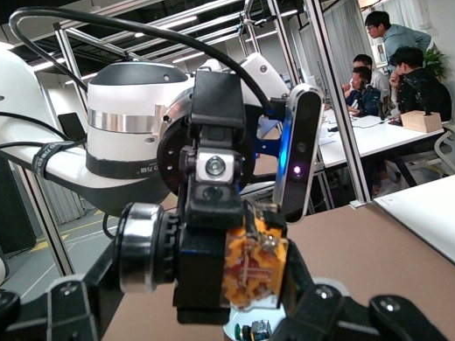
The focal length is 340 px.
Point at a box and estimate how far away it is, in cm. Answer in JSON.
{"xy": [414, 120], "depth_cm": 202.8}
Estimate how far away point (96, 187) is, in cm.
33.5
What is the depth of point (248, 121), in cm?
24.2
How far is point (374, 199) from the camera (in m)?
1.266
